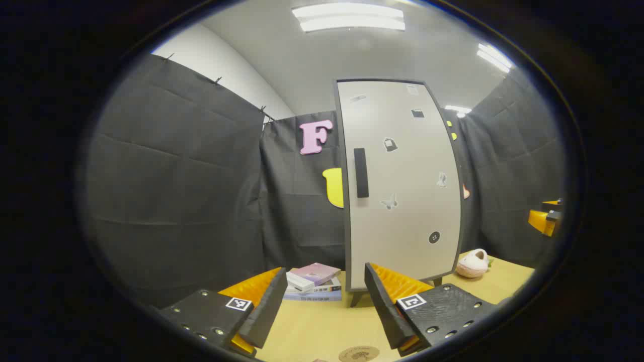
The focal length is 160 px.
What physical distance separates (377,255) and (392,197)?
0.655 ft

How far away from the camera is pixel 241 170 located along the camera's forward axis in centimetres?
104.7

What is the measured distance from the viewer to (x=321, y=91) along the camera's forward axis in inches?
96.09

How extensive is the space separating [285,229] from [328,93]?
104.06 inches

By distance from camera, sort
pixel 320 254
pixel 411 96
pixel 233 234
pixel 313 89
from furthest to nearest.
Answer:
1. pixel 313 89
2. pixel 320 254
3. pixel 233 234
4. pixel 411 96

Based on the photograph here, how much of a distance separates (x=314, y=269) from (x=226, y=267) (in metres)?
0.546

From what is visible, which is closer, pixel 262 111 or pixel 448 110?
pixel 448 110

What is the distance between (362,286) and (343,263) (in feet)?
1.973

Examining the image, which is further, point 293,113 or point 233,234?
point 293,113

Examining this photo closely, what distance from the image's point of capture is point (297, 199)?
44.72 inches

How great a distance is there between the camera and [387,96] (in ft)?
1.600

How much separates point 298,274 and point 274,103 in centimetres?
262.7

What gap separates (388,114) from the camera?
1.556ft

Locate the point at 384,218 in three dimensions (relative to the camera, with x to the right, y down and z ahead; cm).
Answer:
(17.3, 12.1, 42.3)

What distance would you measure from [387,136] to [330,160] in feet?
2.495

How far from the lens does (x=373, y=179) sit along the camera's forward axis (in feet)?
1.474

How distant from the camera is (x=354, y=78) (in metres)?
0.532

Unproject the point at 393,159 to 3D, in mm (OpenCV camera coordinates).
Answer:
(211, -75, 445)

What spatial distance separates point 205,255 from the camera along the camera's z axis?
608 millimetres

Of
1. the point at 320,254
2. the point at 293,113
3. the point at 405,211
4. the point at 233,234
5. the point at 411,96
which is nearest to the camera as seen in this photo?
the point at 405,211

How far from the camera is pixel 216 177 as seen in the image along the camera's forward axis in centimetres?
81.9

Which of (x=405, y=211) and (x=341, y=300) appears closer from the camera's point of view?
(x=405, y=211)

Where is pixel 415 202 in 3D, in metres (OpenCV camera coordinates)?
(0.267, 0.068, 0.406)
